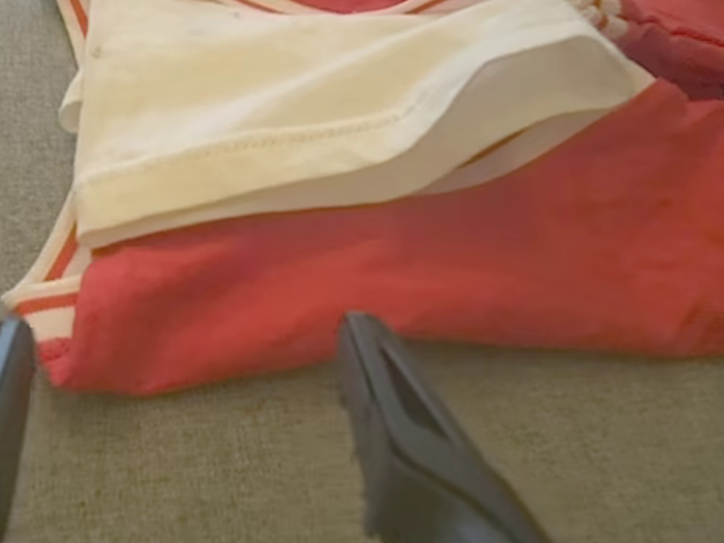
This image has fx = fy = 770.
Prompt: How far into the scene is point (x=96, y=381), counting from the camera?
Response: 15.6 centimeters.

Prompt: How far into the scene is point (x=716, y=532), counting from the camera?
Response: 19.3 centimeters.

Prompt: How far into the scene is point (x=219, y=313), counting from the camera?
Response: 17.0 centimeters.

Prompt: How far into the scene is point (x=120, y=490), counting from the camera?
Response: 15.2 centimeters.

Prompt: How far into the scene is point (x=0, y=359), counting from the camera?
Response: 8.3 centimeters.

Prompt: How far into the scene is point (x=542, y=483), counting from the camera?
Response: 18.4 centimeters.

